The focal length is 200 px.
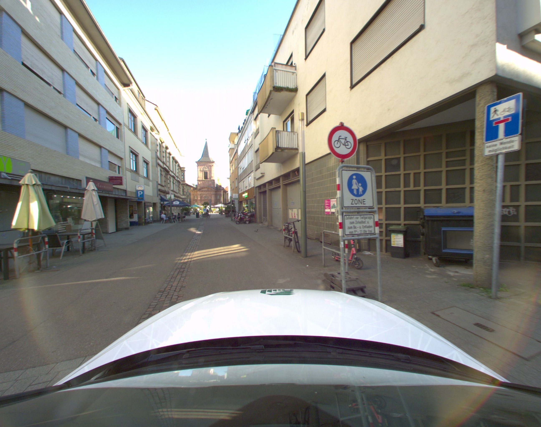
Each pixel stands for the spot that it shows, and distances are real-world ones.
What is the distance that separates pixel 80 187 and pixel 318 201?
12.8 meters

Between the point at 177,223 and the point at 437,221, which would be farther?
the point at 177,223

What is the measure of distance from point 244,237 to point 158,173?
81.0 ft

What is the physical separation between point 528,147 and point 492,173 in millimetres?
914

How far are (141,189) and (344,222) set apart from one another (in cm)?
2186

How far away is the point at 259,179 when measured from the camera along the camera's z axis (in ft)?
63.1

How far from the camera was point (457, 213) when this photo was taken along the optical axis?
4780 mm

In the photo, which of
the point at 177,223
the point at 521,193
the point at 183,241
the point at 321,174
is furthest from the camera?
the point at 177,223

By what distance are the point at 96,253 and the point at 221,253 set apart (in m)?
4.89

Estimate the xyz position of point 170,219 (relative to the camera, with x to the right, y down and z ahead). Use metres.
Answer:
(-12.68, 0.80, 24.71)

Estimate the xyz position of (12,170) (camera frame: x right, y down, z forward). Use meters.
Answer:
(-8.26, -1.29, 6.39)

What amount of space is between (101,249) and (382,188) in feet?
35.9

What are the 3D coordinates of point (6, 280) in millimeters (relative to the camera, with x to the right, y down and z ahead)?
(-6181, 1566, 4675)

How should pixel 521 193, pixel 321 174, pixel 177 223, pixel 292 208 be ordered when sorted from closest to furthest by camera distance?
1. pixel 521 193
2. pixel 321 174
3. pixel 292 208
4. pixel 177 223

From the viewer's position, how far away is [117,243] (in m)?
9.76

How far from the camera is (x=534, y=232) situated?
502cm

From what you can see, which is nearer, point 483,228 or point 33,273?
point 483,228

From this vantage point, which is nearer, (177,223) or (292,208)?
(292,208)

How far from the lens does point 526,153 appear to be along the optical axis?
5.00 meters

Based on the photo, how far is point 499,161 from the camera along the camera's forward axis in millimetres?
5214

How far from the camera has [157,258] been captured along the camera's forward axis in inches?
263

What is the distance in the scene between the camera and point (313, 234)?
960cm

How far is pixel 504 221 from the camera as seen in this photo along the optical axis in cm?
522
